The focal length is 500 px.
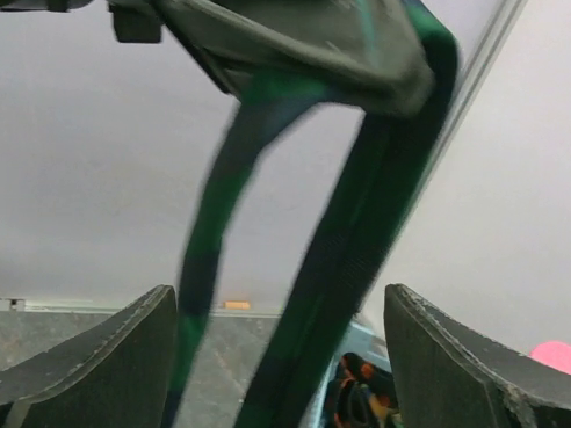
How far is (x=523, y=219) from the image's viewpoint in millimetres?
761

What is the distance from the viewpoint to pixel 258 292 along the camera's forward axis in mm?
982

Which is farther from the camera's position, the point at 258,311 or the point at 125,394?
the point at 258,311

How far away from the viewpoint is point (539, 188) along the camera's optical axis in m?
0.745

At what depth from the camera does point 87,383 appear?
3.05 inches

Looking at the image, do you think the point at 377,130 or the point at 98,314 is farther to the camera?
the point at 98,314

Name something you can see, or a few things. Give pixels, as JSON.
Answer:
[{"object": "tie", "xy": [330, 270]}]

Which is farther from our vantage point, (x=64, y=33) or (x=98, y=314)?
(x=98, y=314)

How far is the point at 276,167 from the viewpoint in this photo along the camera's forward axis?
0.844m

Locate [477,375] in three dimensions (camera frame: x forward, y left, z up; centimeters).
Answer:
(7.9, -3.1, -2.6)

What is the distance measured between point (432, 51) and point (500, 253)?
72.9 centimetres

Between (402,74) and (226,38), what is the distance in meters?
0.059

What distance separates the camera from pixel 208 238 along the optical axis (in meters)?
0.147

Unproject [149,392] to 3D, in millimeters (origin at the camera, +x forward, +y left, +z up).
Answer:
(110, 30, -40)

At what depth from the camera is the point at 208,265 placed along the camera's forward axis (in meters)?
0.150

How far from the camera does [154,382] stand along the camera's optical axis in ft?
0.374

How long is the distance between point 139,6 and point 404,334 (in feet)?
0.682

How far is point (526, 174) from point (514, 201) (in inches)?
1.72
